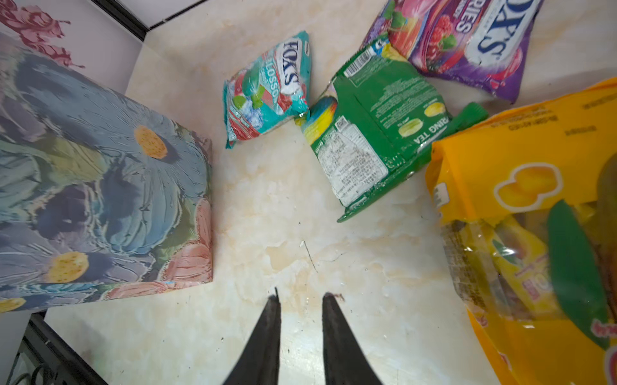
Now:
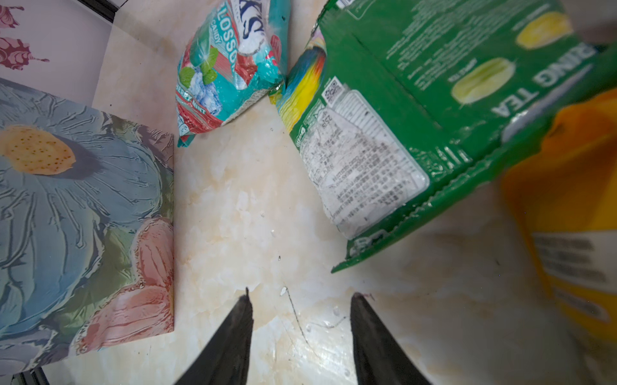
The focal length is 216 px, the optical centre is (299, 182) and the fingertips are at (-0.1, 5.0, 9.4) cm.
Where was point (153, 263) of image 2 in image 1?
[203, 229]
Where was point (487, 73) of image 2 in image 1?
[412, 124]
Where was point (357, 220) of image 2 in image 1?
[352, 193]
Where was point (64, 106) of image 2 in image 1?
[154, 114]
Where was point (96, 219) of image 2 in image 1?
[178, 191]
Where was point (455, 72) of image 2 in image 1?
[400, 122]
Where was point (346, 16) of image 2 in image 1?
[349, 83]
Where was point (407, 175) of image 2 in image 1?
[378, 168]
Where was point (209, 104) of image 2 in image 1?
[254, 121]
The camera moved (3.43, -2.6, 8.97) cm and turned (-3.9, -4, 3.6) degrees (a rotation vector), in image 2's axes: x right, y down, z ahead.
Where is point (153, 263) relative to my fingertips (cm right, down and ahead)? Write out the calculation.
Same point in image 1: (203, 229)
Lens distortion: small
Corrected for the turn = (203, 229) rotated by (3.9, 4, -3.6) degrees = (224, 218)
Parallax in x = 224 − 153 = 71 px
Pixels from centre = 224 − 299 = -75 px
Depth = (focal length × move right − pixels from centre × move ahead) ÷ parallax = (216 × 3.43 − (-75) × 8.97) ÷ 71 = (740.88 − (-672.75)) ÷ 71 = 1413.63 ÷ 71 = 19.9 cm
Right of the camera ≈ -13.4 cm
Down from the camera ≈ 7.0 cm
From the fingertips = (right, down, depth) − fingertips = (-13.4, 7.0, 19.9) − (-0.1, 5.0, 9.4) = (-13.3, 2.0, 10.5) cm
Between the fingers? no
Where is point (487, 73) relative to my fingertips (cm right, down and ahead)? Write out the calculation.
Same point in image 1: (412, 124)
Lens distortion: small
Corrected for the turn = (412, 124) rotated by (3.9, 4, -3.6) degrees = (430, 97)
Parallax in x = 430 − 487 = -57 px
Pixels from centre = 430 − 299 = 131 px
Depth = (focal length × move right − pixels from centre × move ahead) ÷ parallax = (216 × 3.43 − 131 × 8.97) ÷ (-57) = (740.88 − 1175.07) ÷ (-57) = -434.19 ÷ (-57) = 7.6 cm
Right of the camera ≈ 6.6 cm
Down from the camera ≈ -3.6 cm
From the fingertips = (right, down, depth) − fingertips = (6.6, -3.6, 7.6) − (-0.1, 5.0, 9.4) = (6.7, -8.6, -1.8) cm
Between the fingers? no
